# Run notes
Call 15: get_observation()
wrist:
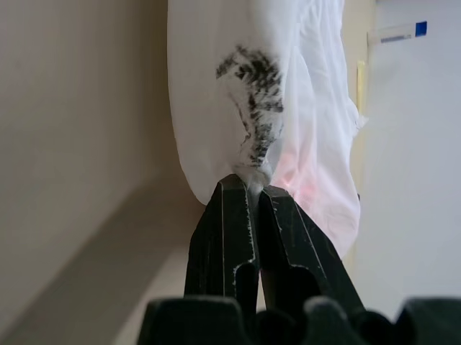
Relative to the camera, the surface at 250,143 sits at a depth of seven centimetres.
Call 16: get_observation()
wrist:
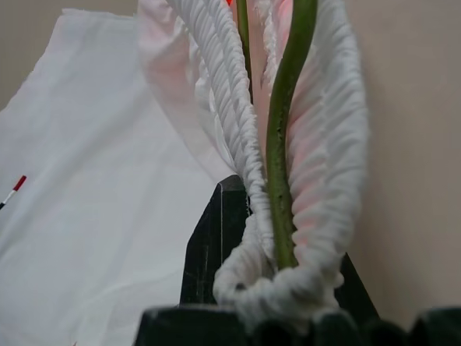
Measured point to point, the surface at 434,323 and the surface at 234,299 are four centimetres apart.
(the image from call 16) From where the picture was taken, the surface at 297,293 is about eight centimetres away.
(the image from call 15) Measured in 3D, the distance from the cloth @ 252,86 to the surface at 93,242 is seven centimetres.
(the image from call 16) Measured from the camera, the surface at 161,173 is twenty-two centimetres away.
